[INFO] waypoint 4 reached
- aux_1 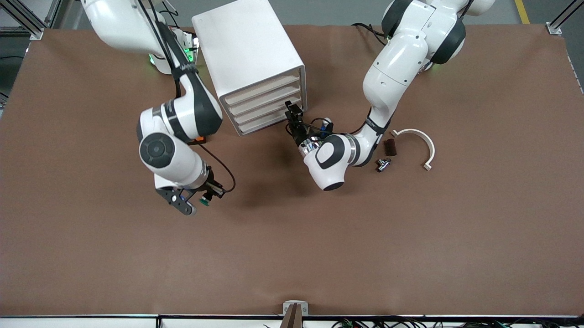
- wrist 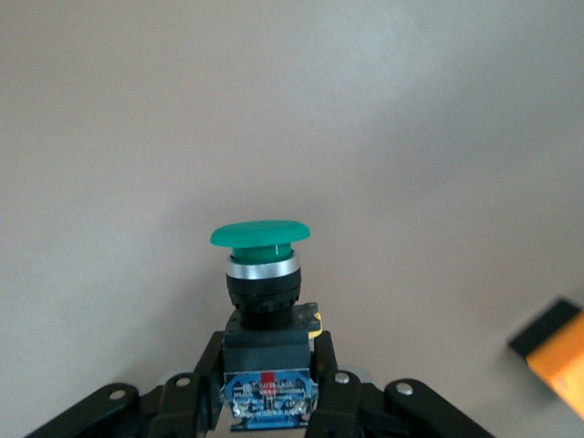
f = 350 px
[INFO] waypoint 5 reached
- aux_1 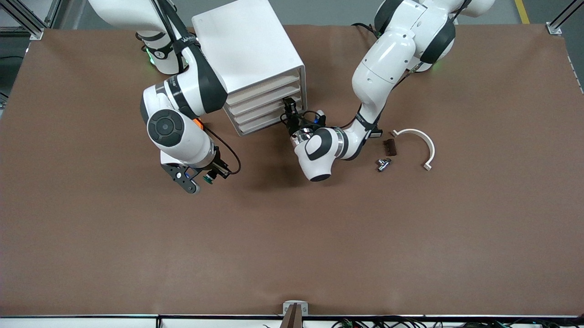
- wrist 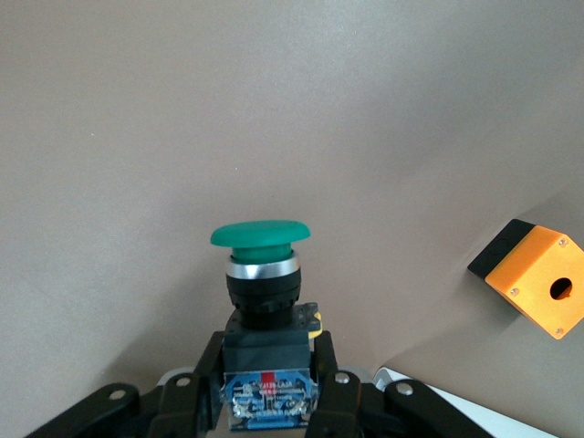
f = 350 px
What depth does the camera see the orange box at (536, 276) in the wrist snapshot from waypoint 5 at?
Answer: About 0.309 meters from the camera.
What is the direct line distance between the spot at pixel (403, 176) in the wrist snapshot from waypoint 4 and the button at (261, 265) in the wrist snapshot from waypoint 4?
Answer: roughly 0.221 meters
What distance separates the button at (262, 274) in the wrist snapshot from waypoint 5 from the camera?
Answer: I'd estimate 0.136 meters.
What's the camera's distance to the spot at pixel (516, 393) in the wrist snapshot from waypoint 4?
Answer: Estimated at 0.363 meters.
